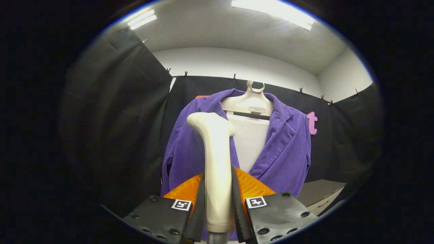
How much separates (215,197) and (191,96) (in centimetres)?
113.5

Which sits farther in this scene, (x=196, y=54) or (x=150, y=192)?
(x=196, y=54)

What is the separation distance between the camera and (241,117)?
297mm

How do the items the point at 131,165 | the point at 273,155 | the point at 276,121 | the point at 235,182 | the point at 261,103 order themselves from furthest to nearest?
the point at 131,165
the point at 261,103
the point at 276,121
the point at 273,155
the point at 235,182

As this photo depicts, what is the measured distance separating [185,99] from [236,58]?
1.466 m

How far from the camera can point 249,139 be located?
27.0 centimetres

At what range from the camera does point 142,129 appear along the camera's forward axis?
722 mm

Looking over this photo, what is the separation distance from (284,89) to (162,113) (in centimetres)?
134.3

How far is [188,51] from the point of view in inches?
71.33

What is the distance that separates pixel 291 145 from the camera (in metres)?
0.244

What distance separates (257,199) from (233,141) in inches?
7.91

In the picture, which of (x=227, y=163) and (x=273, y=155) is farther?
(x=273, y=155)

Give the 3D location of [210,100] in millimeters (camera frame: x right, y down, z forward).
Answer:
(-28, -83, 303)

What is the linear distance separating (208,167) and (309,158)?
0.305 m

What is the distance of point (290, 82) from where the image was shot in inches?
62.41

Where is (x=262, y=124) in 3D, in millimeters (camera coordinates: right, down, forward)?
(112, -6, 282)

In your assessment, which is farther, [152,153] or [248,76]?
[248,76]

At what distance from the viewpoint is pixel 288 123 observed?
274 millimetres

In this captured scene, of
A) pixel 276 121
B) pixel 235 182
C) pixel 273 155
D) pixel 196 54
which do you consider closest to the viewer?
pixel 235 182

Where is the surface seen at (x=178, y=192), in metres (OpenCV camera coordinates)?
(-0.039, 0.070, 0.079)

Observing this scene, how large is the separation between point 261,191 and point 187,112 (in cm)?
29.5

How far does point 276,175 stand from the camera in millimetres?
223

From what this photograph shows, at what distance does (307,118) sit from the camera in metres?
0.291
